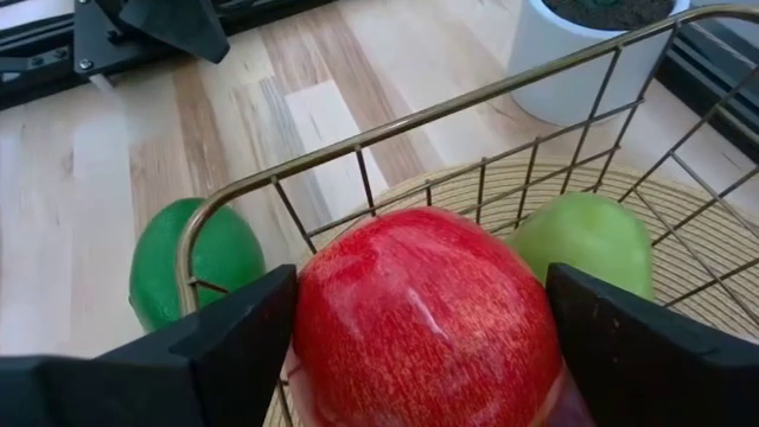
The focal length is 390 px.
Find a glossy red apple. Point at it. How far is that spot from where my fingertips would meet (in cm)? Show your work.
Where the fingertips would meet: pixel (418, 280), depth: about 10.9 cm
Glossy red apple: pixel (425, 320), depth: about 8.3 cm
Forward = object depth - fingertip depth = 8.3 - 10.9 = -2.6 cm
Right of the fingertips: about -0.1 cm
Down from the fingertips: about 0.4 cm
Distance = sqrt(forward^2 + right^2 + down^2) = sqrt((-2.6)^2 + (-0.1)^2 + 0.4^2) = 2.6 cm
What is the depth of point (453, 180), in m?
0.266
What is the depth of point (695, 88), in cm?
27.1
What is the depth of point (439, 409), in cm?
7.8
